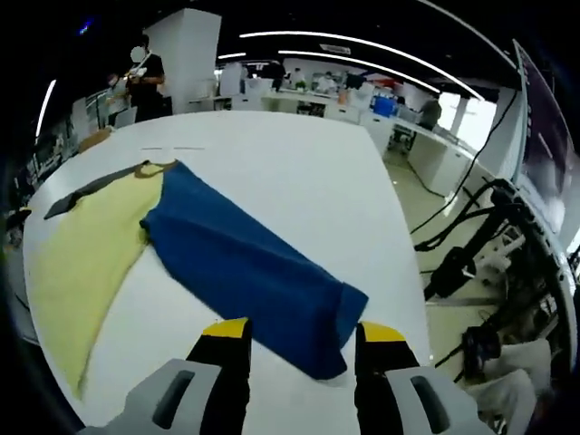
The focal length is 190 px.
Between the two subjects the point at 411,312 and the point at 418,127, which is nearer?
the point at 411,312

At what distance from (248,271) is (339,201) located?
0.608ft

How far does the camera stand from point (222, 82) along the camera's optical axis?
5.654 ft

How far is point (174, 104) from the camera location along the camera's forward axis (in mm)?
1733

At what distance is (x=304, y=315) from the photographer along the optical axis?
0.513 ft

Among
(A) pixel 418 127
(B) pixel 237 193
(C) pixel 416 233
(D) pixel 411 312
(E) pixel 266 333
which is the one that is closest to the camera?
(E) pixel 266 333

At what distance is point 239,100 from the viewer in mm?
1865

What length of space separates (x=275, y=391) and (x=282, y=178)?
31.1 cm

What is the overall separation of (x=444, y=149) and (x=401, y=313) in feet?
8.71

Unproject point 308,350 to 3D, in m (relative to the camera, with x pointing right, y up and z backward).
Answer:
(0.007, -0.095, -0.135)

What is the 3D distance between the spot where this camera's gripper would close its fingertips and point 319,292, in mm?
48

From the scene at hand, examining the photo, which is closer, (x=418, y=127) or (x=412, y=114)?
(x=418, y=127)

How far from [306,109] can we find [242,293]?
488.0 cm

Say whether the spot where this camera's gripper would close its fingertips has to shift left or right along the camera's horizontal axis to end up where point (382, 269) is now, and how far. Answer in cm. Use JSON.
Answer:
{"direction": "right", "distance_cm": 8.7}

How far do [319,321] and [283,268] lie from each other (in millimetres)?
63

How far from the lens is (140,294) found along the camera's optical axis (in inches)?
5.55

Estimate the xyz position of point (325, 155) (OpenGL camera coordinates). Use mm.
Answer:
(65, 192, -445)

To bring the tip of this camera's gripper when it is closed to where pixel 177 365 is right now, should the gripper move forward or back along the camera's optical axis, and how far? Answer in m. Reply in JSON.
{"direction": "back", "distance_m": 0.075}

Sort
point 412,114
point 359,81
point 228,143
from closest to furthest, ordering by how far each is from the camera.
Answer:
point 228,143
point 412,114
point 359,81

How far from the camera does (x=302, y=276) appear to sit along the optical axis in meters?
0.18

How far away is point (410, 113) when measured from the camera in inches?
99.94

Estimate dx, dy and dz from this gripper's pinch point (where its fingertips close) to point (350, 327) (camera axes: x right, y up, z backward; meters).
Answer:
(0.033, -0.026, -0.020)

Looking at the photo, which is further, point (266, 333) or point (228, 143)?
point (228, 143)

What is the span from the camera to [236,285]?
0.17 m

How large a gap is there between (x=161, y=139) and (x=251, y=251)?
650 mm

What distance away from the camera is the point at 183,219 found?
0.21 metres

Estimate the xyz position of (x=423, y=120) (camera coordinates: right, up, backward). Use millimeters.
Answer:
(2390, 2158, -2658)
